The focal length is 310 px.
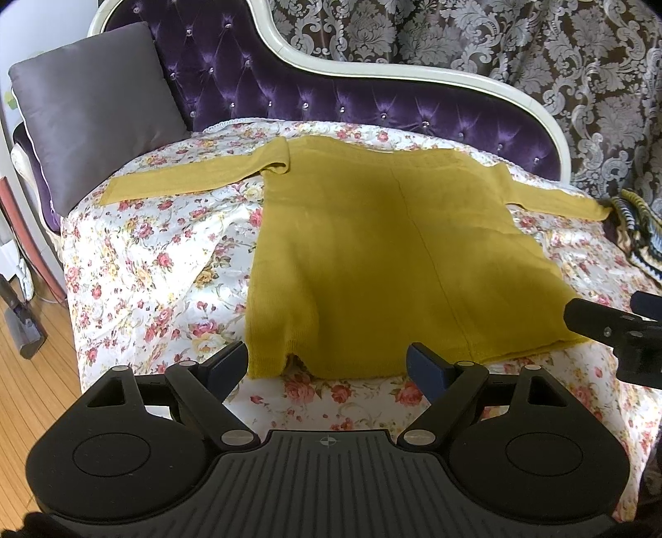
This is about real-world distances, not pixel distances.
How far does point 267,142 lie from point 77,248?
40.4cm

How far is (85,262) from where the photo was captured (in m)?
0.41

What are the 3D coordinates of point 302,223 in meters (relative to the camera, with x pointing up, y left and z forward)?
(0.062, 0.028, 0.360)

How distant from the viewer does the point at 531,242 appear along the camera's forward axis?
0.36 metres

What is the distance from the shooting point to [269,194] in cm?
40.4

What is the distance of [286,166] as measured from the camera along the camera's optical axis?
1.458 feet

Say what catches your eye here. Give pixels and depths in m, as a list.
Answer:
- mustard sweater [372,248]: 0.340 m

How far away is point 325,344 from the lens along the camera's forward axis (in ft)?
0.80

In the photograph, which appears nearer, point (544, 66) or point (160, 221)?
point (160, 221)

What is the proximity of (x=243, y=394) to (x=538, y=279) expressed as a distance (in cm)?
33.4

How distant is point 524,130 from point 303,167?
52.2cm

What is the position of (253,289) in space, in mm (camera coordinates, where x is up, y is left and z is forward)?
(-12, 69, 289)

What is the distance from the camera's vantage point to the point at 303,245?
1.103 feet

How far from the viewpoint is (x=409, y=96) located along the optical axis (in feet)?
1.91

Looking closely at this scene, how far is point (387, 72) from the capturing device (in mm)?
587

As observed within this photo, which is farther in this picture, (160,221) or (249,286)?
(160,221)

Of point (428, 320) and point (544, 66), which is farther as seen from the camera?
point (544, 66)

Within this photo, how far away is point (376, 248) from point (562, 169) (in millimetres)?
631
